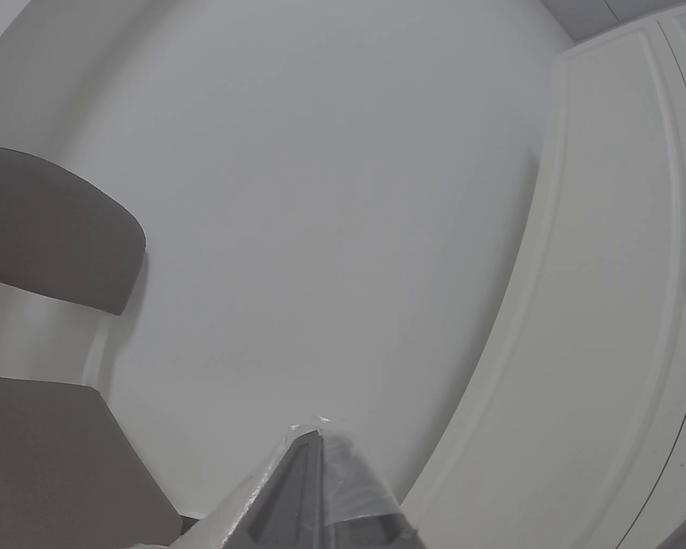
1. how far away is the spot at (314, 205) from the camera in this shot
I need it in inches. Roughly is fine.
24 in.
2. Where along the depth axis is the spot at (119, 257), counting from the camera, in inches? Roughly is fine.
16 in.
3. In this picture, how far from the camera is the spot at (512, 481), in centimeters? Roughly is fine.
35 cm.
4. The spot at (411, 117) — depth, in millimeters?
702 mm.
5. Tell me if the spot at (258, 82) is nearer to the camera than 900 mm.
Yes.
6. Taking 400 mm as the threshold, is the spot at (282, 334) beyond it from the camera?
Yes.
